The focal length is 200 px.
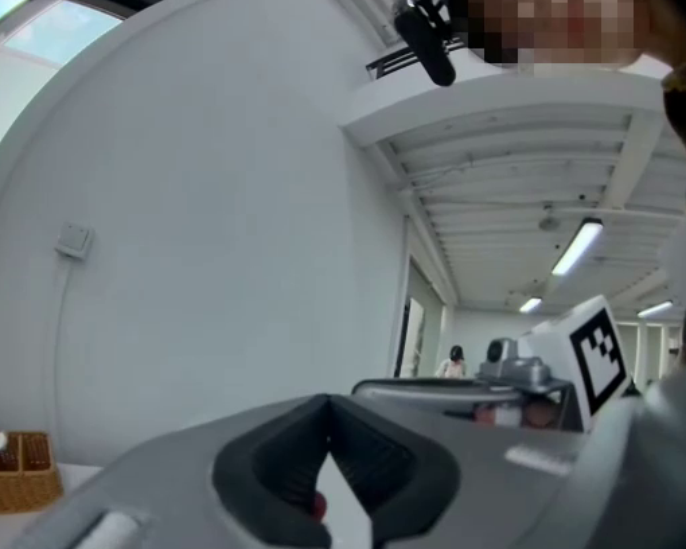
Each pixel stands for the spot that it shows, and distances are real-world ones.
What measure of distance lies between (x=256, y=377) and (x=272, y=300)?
1.071 feet

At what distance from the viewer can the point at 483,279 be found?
376.7 cm

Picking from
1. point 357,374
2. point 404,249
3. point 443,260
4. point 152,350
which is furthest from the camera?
point 443,260

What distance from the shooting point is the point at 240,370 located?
647mm

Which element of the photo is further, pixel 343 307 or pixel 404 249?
pixel 404 249

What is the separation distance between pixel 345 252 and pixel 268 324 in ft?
2.168

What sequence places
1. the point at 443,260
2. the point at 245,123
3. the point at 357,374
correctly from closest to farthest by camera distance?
the point at 245,123 < the point at 357,374 < the point at 443,260

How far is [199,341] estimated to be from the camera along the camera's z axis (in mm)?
538

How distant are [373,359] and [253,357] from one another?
3.721 feet

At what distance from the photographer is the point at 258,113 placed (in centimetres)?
74.9

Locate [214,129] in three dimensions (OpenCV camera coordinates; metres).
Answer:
(-0.456, -0.557, 0.593)

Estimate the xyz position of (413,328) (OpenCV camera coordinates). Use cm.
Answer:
(124.8, 93.0, 340.4)

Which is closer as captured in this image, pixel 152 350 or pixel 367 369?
pixel 152 350

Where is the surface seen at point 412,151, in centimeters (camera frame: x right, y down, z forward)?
(61.6, -108.0, 164.5)

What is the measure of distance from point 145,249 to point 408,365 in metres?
3.872

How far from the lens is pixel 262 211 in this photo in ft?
2.540

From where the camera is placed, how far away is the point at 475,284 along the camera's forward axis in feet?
13.469

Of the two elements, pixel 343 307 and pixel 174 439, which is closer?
pixel 174 439

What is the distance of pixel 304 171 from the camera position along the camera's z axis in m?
0.976

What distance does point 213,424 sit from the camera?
60 mm

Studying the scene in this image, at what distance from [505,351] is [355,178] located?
4.720ft

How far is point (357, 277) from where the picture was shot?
1354 millimetres

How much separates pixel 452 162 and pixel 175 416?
2439mm
